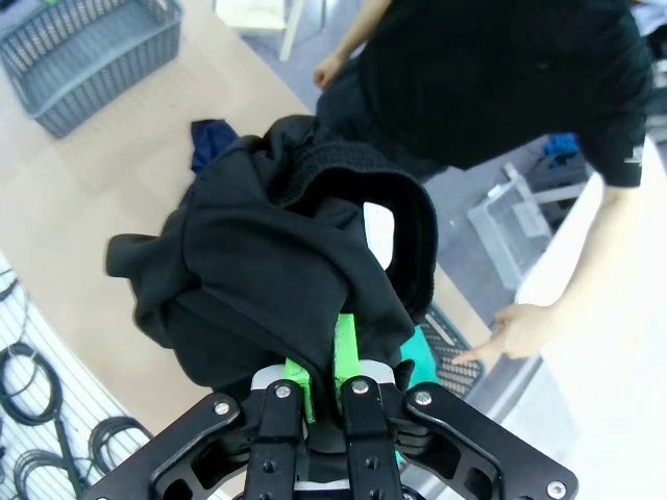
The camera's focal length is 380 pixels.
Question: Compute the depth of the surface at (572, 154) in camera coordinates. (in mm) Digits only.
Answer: 1822

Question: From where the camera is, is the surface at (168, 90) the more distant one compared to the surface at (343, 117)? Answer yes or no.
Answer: No.

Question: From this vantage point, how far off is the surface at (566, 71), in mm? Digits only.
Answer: 410

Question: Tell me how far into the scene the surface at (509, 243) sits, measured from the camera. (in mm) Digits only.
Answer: 1925

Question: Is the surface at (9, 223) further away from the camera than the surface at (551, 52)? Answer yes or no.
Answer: Yes.

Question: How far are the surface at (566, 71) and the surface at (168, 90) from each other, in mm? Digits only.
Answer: 645

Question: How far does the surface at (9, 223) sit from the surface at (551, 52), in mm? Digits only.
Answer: 892

